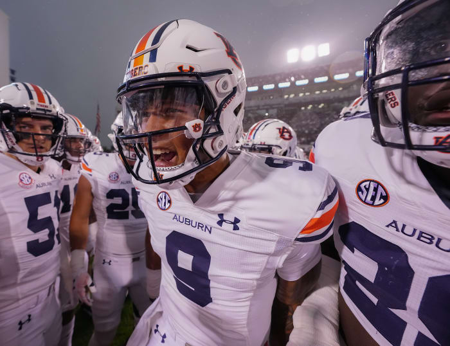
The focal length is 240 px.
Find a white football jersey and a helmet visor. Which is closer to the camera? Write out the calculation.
White football jersey: at (115, 204), depth ≈ 114.9 cm
Helmet visor: at (160, 111), depth ≈ 53.8 cm
Depths: 53.8 < 114.9
Closer: helmet visor
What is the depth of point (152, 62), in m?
0.534
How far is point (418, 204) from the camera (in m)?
0.434
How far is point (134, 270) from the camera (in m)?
1.189
